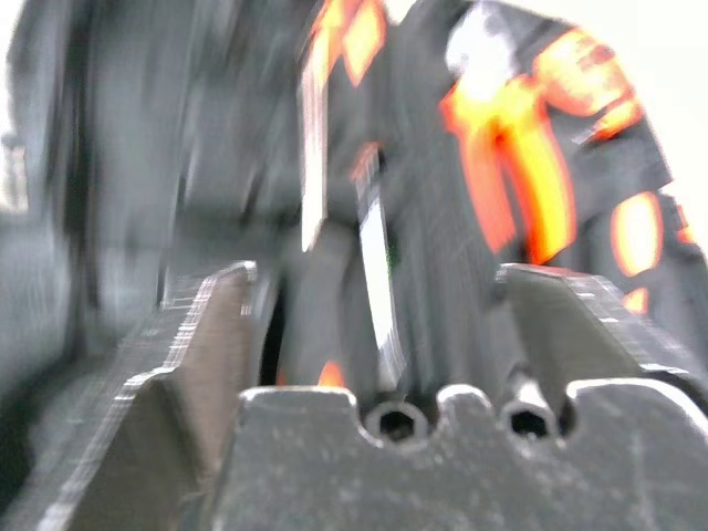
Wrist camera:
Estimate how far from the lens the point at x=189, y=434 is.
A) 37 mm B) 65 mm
B
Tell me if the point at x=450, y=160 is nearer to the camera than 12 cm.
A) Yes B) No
B
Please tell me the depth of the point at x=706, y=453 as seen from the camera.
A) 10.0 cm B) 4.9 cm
B
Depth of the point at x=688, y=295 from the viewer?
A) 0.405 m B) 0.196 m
B
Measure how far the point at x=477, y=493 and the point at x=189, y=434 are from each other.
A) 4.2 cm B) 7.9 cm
A
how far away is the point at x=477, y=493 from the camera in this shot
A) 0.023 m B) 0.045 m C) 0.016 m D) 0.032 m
B
